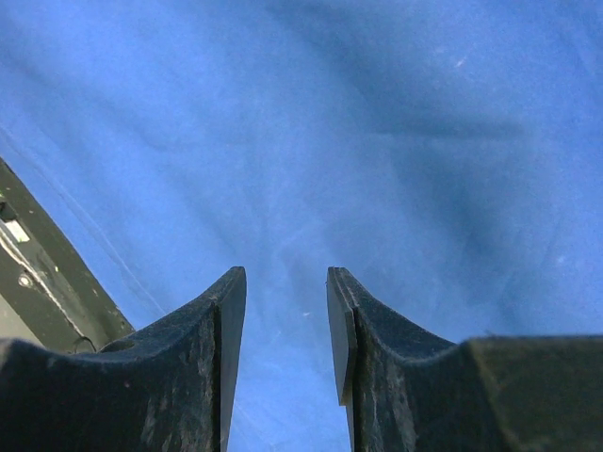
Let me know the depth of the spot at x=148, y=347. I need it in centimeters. Approximately 7.1 cm.
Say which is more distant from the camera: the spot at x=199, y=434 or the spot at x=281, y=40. The spot at x=281, y=40.
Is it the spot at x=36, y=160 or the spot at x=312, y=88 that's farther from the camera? The spot at x=36, y=160.
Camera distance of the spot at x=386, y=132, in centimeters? Approximately 16.6 cm.
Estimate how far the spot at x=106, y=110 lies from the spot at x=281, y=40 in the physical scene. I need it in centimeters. Approximately 11.0 cm.
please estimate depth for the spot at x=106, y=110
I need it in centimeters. Approximately 20.6 cm.
